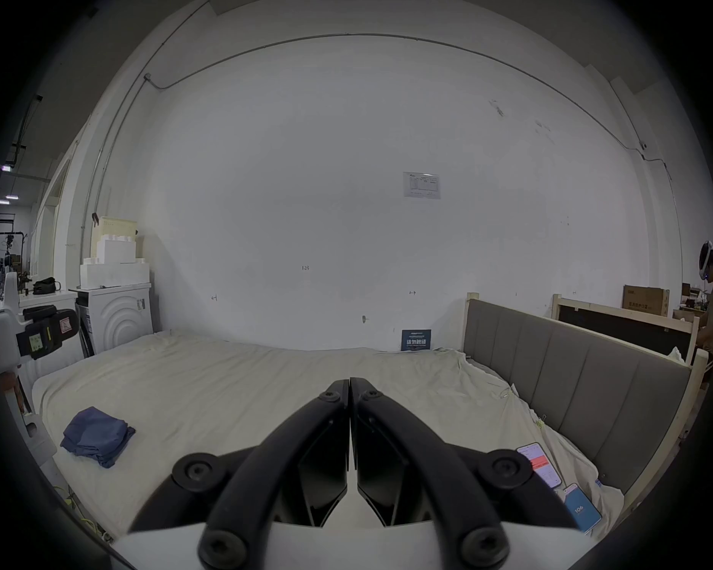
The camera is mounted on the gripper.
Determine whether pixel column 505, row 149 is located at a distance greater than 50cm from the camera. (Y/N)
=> Y
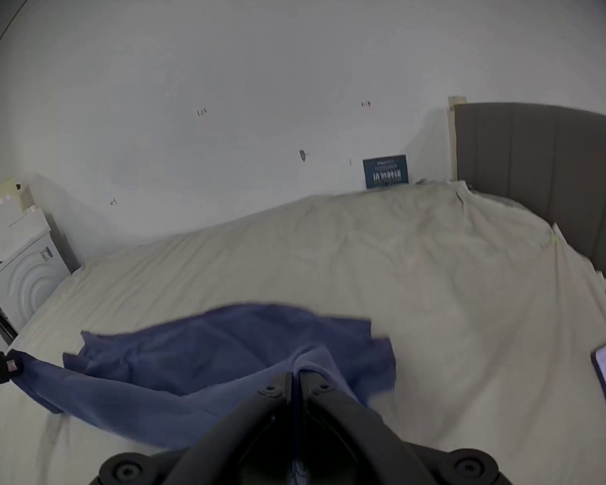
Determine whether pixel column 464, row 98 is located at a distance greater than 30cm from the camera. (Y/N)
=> Y
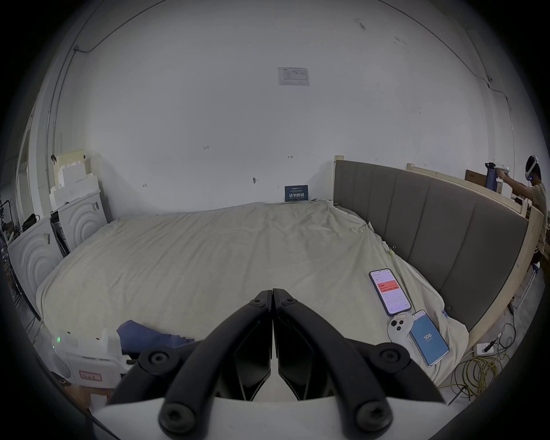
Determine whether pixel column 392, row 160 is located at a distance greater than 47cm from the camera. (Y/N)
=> Y
